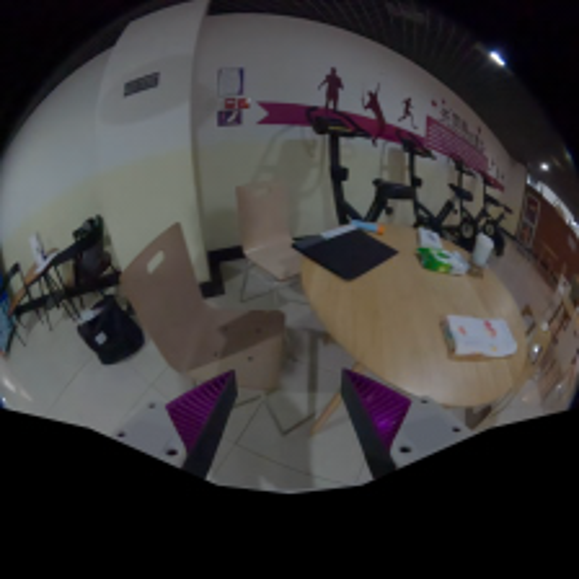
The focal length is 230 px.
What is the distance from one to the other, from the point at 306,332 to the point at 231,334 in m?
0.724

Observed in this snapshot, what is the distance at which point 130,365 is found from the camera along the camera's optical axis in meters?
1.140

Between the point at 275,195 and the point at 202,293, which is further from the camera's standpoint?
the point at 202,293

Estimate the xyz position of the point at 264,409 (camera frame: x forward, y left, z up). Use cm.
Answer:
(108.5, 13.3, -64.8)

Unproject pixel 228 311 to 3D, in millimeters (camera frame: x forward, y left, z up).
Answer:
(1029, 285, -106)

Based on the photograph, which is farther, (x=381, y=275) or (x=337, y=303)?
(x=381, y=275)

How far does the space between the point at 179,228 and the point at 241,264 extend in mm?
1392

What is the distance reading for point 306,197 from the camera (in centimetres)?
215.7

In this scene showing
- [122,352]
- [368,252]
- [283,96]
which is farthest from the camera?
[283,96]

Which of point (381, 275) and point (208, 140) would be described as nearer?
point (381, 275)

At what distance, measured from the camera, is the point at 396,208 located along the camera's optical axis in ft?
8.524

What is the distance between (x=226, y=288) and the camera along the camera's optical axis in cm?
186.8

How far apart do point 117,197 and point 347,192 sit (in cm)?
219.4

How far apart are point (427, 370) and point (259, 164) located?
6.504ft

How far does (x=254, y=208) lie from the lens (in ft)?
4.430

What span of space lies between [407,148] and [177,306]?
97.64 inches

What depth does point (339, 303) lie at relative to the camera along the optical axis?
541 millimetres

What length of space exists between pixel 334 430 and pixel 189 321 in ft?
2.904

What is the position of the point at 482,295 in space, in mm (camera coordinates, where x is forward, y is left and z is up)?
(580, -684, -26)

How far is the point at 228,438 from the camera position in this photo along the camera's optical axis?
938mm

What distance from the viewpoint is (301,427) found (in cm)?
100.4

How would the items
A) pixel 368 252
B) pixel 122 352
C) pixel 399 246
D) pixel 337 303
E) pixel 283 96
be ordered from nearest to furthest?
1. pixel 337 303
2. pixel 368 252
3. pixel 399 246
4. pixel 122 352
5. pixel 283 96

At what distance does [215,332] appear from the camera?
0.926 metres
